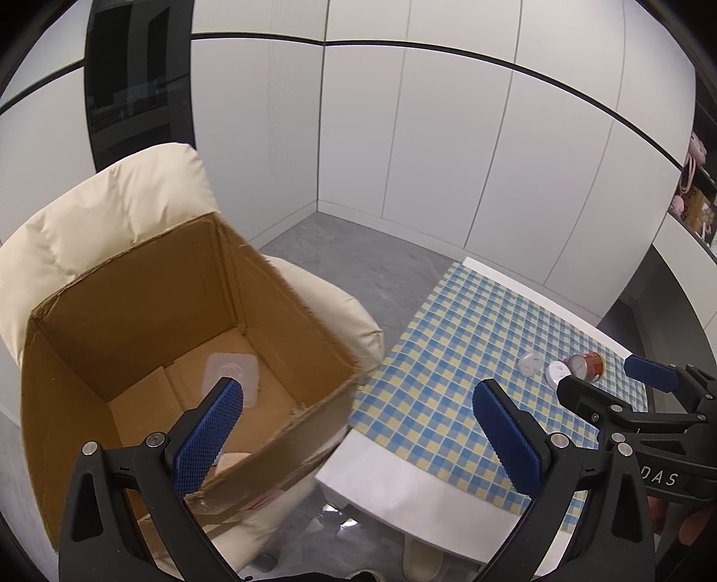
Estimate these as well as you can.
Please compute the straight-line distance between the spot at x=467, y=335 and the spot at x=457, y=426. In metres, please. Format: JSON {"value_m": 0.165}
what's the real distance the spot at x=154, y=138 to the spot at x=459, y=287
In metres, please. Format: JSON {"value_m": 0.982}
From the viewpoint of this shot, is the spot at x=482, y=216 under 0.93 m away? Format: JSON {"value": false}
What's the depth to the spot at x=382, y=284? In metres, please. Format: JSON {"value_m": 1.214}
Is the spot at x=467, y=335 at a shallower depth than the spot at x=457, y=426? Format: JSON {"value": false}
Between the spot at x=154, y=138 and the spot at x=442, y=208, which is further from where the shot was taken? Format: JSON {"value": "spot at x=442, y=208"}
